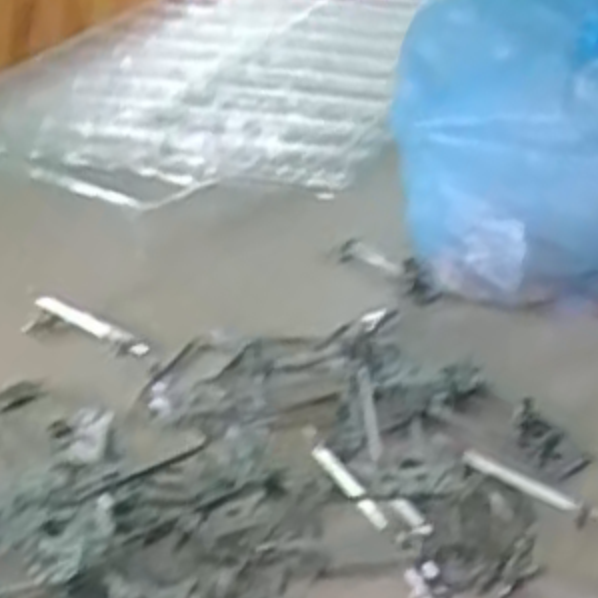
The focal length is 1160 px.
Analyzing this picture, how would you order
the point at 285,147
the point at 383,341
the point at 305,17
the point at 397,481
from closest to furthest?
the point at 397,481 < the point at 383,341 < the point at 285,147 < the point at 305,17

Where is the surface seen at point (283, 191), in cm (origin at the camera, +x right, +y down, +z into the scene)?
(-1.1, -7.7, 84.8)

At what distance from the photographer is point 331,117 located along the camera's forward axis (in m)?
0.93

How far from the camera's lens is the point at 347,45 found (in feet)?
3.37

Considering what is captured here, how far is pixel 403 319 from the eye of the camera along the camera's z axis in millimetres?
740

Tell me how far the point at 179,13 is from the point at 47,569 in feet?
2.57

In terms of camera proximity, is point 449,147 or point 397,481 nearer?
point 397,481

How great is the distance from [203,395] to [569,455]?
0.20m

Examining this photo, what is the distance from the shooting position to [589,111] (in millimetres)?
711

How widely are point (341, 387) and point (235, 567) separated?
0.15m

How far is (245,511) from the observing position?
0.56 metres

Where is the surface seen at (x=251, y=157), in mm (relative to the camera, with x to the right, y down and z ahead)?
(-35, -104, 871)

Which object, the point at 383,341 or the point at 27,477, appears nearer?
the point at 27,477

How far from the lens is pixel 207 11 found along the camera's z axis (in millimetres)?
1181

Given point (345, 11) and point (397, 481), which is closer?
point (397, 481)

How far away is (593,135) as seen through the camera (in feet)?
2.34

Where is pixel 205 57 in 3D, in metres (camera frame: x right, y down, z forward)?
(-0.082, -0.214, 1.064)

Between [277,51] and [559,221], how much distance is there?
0.39m

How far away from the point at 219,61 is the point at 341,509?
0.59 m

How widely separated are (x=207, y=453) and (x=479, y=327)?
220 mm

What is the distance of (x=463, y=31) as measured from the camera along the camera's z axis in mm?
806

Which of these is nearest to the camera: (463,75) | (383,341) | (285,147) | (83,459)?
(83,459)

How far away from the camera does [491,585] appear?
1.734 ft
